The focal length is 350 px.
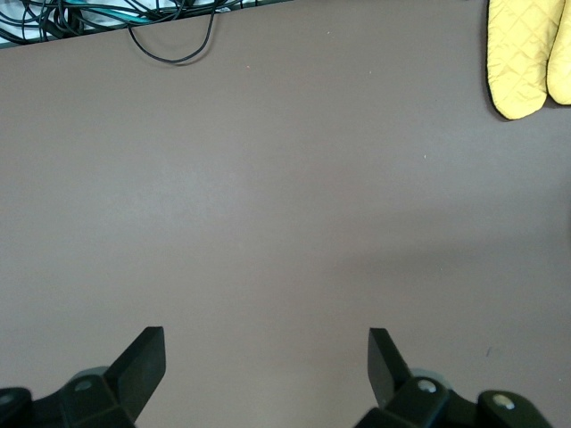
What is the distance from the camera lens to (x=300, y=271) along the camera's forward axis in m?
0.633

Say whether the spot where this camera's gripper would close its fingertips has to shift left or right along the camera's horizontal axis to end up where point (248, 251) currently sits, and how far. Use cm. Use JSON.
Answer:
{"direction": "left", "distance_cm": 6.2}

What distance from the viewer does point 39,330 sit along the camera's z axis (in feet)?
2.134

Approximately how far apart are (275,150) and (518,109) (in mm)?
430

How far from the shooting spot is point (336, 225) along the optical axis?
2.059 ft

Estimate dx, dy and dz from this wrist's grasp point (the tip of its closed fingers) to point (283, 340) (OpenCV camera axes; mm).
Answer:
(1, 165, 476)

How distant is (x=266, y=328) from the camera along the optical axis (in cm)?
64.0

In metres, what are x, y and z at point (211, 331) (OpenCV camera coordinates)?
(-0.142, 0.211, 0.643)

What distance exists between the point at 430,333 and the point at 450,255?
14.8 centimetres

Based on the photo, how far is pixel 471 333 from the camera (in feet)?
2.074

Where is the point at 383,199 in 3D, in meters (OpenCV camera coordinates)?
(0.171, -0.034, 0.624)

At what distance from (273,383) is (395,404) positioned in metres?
0.611

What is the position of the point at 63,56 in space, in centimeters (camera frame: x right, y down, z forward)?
(-41.0, -29.5, 62.6)

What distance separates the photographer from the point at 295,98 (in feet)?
2.033

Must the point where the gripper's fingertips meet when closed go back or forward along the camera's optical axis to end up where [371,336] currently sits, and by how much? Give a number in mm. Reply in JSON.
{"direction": "back", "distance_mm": 22}

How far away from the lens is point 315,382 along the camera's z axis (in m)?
0.643

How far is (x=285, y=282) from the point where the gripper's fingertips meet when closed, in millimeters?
473

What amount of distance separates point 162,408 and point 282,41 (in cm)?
71.8

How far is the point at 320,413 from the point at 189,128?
0.582m

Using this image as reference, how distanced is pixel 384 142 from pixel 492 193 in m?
0.218

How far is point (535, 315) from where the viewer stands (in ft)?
2.060

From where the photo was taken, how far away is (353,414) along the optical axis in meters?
0.644
